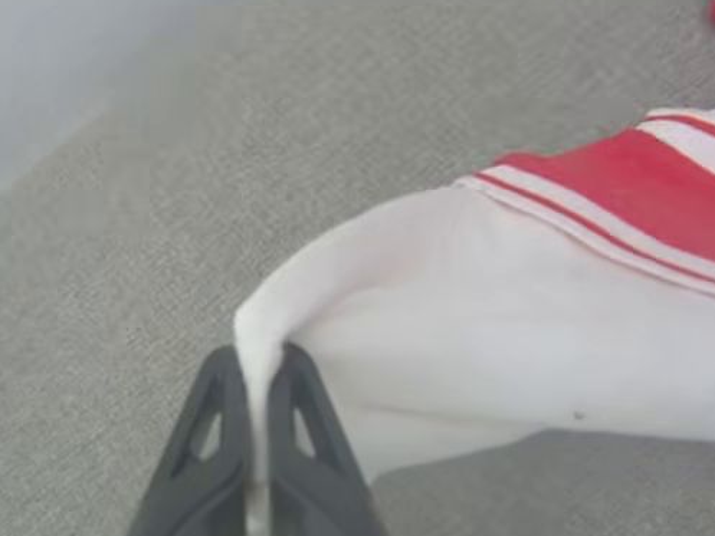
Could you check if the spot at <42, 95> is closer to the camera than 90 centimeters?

Yes.

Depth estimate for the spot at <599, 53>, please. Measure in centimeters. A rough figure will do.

28 centimeters.

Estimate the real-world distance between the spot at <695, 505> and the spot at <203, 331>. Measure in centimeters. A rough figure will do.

17 centimeters.

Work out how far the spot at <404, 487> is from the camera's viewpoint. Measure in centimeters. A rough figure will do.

22 centimeters.

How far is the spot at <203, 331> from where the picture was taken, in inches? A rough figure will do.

10 inches.

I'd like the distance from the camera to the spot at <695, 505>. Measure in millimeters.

211 millimeters.

